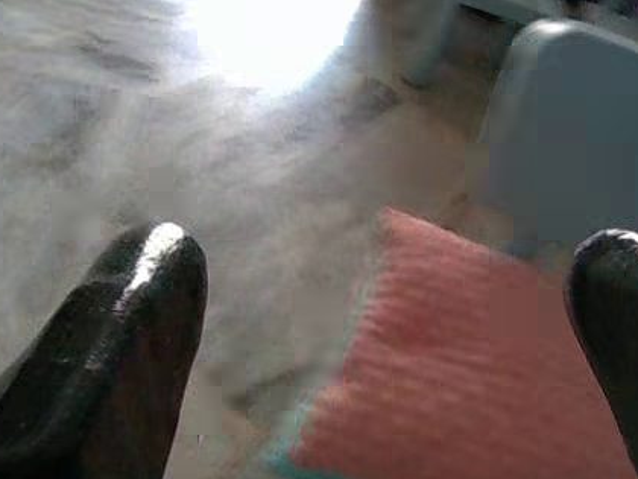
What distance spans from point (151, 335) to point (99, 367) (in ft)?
0.04

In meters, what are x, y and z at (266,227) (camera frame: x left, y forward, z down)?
(0.093, 1.130, -0.024)

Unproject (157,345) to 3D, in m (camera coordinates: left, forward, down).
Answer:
(0.021, 0.080, 0.013)

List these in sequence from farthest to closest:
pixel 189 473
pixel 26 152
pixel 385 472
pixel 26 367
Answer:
1. pixel 26 152
2. pixel 189 473
3. pixel 385 472
4. pixel 26 367

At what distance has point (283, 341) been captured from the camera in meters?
0.99

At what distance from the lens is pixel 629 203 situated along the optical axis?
53.3 cm

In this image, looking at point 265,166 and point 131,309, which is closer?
point 131,309

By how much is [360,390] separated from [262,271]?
0.60 m

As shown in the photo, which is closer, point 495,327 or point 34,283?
point 495,327

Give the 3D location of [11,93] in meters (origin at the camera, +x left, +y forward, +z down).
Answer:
(0.578, 1.175, -0.276)

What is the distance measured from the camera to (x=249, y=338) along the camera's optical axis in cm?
97.5

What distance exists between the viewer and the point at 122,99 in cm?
124.6

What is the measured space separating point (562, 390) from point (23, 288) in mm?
775

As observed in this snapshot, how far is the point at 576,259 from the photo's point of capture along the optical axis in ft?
0.34

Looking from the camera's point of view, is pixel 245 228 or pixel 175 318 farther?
pixel 245 228

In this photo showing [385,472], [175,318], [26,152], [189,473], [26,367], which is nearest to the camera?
[26,367]

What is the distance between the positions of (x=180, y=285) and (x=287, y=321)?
931mm

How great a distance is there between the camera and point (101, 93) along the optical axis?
4.072 feet

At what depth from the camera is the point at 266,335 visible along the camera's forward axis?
98.6 cm

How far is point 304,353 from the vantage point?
98.5 cm

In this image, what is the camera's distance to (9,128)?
44.06 inches

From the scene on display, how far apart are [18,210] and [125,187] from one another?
17.3 centimetres

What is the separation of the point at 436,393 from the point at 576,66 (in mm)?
283
